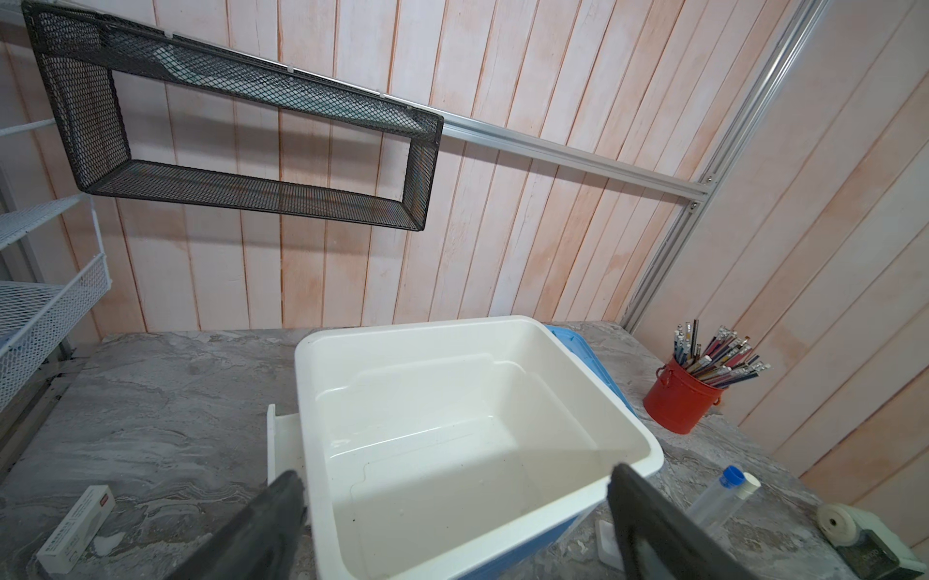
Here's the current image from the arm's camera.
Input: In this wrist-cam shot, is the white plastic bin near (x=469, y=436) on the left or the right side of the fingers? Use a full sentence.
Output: Relative to my fingers, the white plastic bin near (x=469, y=436) is on my right.
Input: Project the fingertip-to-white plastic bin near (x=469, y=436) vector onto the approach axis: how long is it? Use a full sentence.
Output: The fingertips would draw level with the white plastic bin near (x=469, y=436) after a forward move of 291 mm.
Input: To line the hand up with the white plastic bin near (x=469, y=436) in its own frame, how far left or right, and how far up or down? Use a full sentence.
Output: In the tool frame, pointing the fingers straight at the white plastic bin near (x=469, y=436) calls for a shift of 26 mm right and 306 mm down.
